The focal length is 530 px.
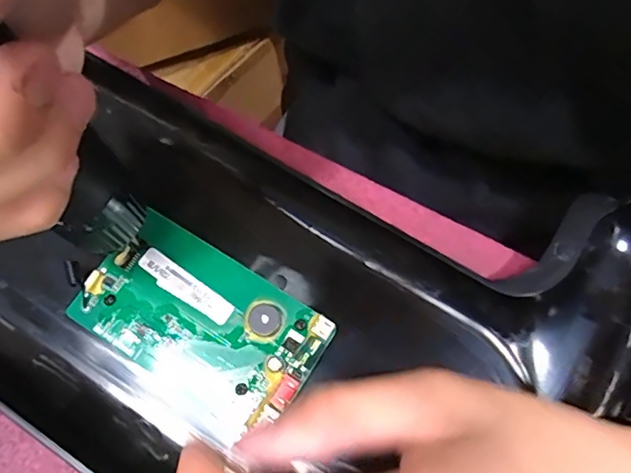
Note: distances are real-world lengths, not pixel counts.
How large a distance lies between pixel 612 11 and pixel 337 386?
230 millimetres

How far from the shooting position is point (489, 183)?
36.8 centimetres

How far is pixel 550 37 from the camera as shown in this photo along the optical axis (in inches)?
11.12

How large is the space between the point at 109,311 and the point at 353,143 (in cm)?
22.6

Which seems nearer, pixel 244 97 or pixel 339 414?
pixel 339 414

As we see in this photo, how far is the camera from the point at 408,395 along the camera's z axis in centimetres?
14.5

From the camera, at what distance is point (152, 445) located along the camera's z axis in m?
0.22

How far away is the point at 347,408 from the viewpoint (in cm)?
14.5

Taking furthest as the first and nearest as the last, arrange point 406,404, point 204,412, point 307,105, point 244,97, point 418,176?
point 244,97 > point 307,105 > point 418,176 > point 204,412 > point 406,404

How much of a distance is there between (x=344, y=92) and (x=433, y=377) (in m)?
0.30

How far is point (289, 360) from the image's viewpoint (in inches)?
8.93

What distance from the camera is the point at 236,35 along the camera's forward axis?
1.929ft

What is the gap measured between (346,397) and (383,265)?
0.10m

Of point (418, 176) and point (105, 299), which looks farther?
point (418, 176)

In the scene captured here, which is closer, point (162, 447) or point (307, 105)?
point (162, 447)

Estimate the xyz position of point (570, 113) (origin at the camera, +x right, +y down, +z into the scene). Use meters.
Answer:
(0.144, -0.070, 0.300)

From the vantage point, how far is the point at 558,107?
0.30 metres

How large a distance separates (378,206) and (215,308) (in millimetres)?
89

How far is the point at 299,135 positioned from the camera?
41.7 cm

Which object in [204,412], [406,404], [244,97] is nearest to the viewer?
[406,404]

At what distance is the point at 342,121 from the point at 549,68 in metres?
0.16

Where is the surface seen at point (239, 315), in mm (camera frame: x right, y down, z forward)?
(-33, 35, 234)

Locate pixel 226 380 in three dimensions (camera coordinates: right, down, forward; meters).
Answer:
(-0.038, 0.061, 0.225)
